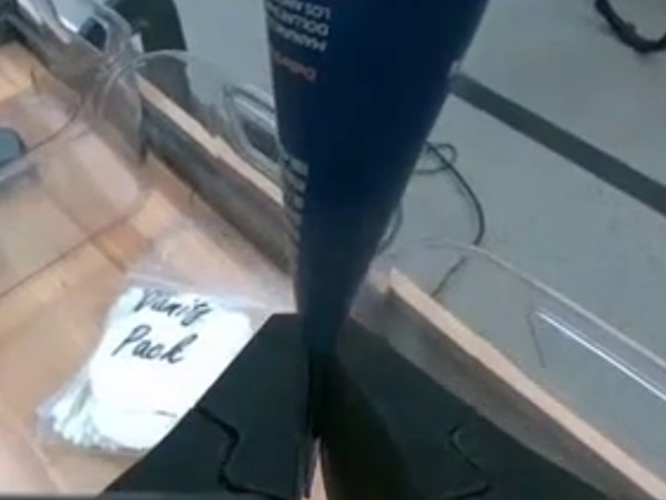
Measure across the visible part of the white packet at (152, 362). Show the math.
Actual size ≈ 8.6 cm
Edges: (91, 449), (202, 293)
Apparent size = √((202 - 91)² + (449 - 293)²) = 191 px
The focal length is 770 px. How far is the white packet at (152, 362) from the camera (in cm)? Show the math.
Distance = focal length × actual size / apparent size = 770 × 8.6 / 191 = 34.7 cm
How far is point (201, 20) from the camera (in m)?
2.17
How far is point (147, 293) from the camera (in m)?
0.38
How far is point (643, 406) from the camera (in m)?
0.25
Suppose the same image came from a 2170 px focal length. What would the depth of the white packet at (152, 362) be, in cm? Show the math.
Distance = focal length × actual size / apparent size = 2170 × 8.6 / 191 = 97.7 cm
